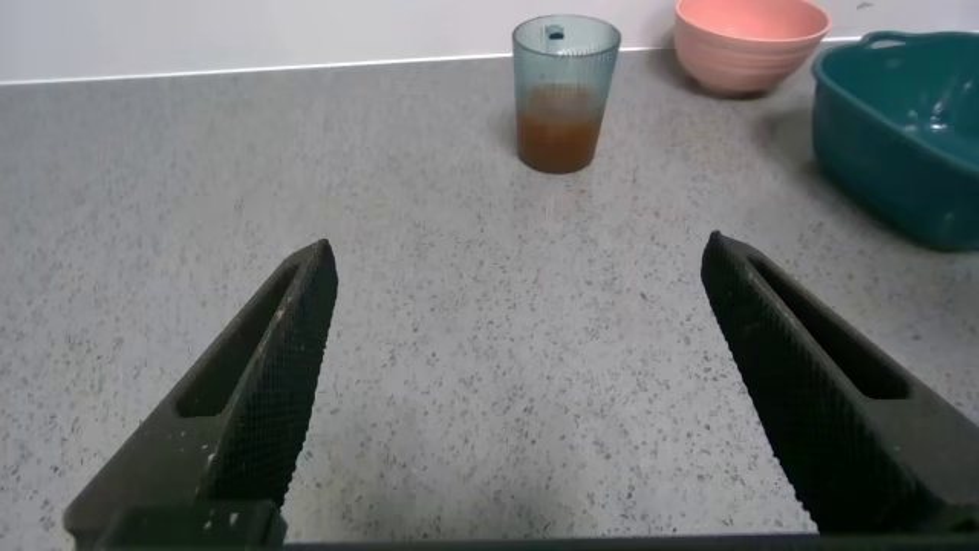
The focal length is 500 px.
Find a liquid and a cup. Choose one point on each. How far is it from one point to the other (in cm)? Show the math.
Liquid: pixel (559, 117), depth ≈ 39.4 cm
Cup: pixel (559, 75), depth ≈ 37.0 cm
Difference in the image plane ≈ 2.4 cm
Depth difference = 39.4 - 37.0 = 2.4 cm
Distance = √(difference in the image plane² + depth difference²) = √(2.4² + 2.4²) = 3.4 cm
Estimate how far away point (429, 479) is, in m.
0.26
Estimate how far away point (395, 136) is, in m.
0.49
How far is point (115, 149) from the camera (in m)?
0.49
